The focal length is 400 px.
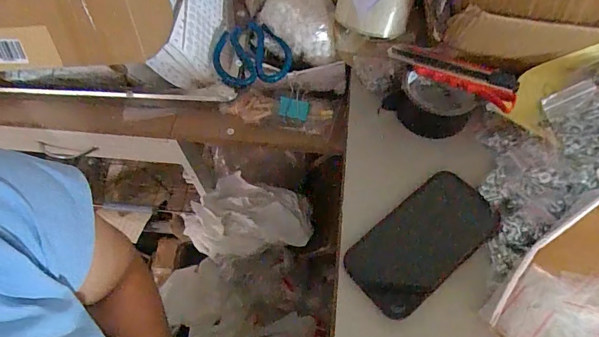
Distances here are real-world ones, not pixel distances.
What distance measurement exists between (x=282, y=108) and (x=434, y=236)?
0.28 metres

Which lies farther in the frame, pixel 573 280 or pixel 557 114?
pixel 557 114

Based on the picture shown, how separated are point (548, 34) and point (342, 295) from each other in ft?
1.14

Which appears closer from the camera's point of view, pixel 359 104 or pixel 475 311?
pixel 475 311

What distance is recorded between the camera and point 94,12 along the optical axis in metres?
0.45

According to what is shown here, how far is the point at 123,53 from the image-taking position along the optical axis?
1.606ft

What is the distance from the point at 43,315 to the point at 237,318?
51.9 centimetres

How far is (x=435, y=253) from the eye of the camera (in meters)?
0.40

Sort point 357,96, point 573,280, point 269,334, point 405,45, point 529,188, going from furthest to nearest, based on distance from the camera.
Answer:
point 269,334
point 357,96
point 405,45
point 529,188
point 573,280

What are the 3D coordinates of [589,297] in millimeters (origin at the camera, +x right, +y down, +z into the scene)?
(256, 114, 351)

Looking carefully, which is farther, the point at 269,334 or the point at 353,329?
the point at 269,334

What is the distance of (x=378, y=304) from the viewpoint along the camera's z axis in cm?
38.0

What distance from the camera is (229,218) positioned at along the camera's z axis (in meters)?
0.76

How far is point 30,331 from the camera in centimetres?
23.1

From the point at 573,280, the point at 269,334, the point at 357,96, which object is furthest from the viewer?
the point at 269,334

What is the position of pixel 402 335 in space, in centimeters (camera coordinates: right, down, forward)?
(9.5, 15.4, 36.8)

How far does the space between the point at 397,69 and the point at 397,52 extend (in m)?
0.02

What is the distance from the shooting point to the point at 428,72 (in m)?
0.47

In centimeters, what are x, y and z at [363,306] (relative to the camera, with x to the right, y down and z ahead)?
(6.1, 13.2, 38.0)

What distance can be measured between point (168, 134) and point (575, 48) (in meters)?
0.53

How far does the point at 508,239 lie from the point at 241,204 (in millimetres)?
501

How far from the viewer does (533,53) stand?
0.45 metres

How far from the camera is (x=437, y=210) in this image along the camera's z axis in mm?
420
